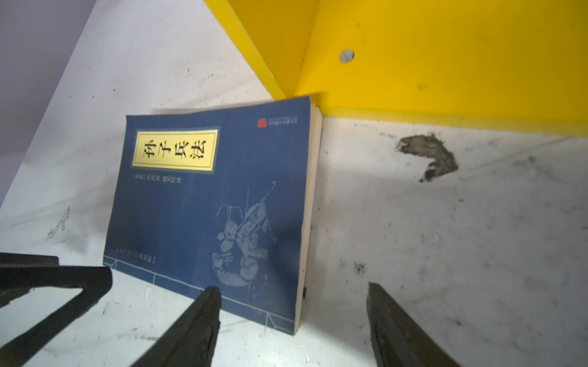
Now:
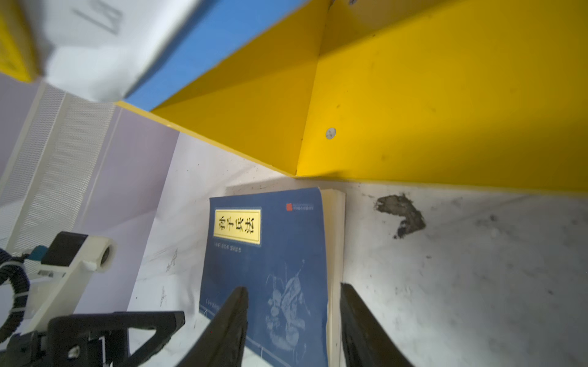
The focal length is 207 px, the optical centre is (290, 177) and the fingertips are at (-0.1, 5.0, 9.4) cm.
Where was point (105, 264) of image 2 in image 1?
out of view
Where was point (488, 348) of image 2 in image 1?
[523, 286]
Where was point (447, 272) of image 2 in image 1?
[482, 215]
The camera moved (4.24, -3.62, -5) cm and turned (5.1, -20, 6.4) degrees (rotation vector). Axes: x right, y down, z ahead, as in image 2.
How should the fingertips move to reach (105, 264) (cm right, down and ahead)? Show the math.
In image 1: out of view, so can't triangulate
Depth ≈ 22.7 cm
Right of the camera ≈ -20.4 cm
Down from the camera ≈ 8.9 cm
From the fingertips = (right, down, depth) − fingertips = (-20.4, 8.9, 22.7) − (-0.1, 5.0, 9.4) = (-20.3, 3.9, 13.3) cm
Between the fingers? no
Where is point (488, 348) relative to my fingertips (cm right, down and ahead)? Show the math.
In image 1: (523, 286)
Lens distortion: small
With the camera's turn undone = (523, 286) rotated by (-5.1, 20, -6.4) degrees = (886, 362)
Parallax in x = 886 − 488 = 398 px
Pixels from centre = 886 − 290 = 596 px
Depth = (focal length × move right − pixels from centre × move ahead) ÷ parallax = (207 × 4.24 − 596 × (-5)) ÷ 398 = (877.68 − (-2980)) ÷ 398 = 3857.68 ÷ 398 = 9.7 cm
Right of the camera ≈ 9.3 cm
Down from the camera ≈ 7.5 cm
From the fingertips = (right, down, depth) − fingertips = (9.3, 7.5, 9.7) − (-0.1, 5.0, 9.4) = (9.4, 2.5, 0.3) cm
Between the fingers? no
